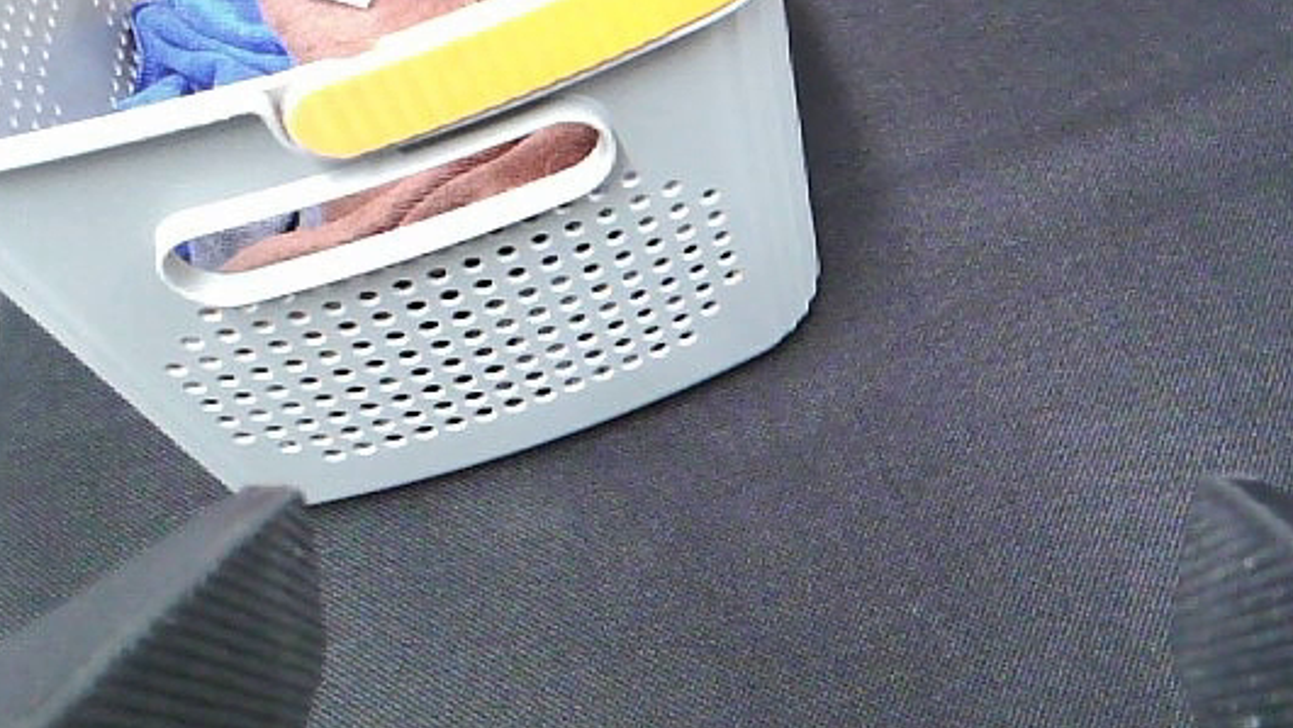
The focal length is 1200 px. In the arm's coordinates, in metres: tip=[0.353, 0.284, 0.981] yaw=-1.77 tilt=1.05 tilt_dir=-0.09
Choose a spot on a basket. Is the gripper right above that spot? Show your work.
Basket: at (702, 183)
Going straight down, the gripper lands: below the image
Error right in the image: about -0.036 m
Error up in the image: about 0.189 m
Image right, in the arm's axes = (cos(yaw), sin(yaw)) = (cos(-1.77), sin(-1.77)) = (-0.198, -0.980)
Image up, in the arm's axes = (-sin(yaw), cos(yaw)) = (0.980, -0.198)
Move = error right * image right + error up * image up = -0.036 * (-0.198, -0.980) + 0.189 * (0.980, -0.198) = (0.192, -0.002) m
New position = tip + move = (0.353, 0.284) + (0.192, -0.002) = (0.545, 0.282) m
Length of the move = sqrt(0.192^2 + (-0.002)^2) = 0.192 m
Lined up (within 0.02 m)? 0.192 >= 0.02, so no
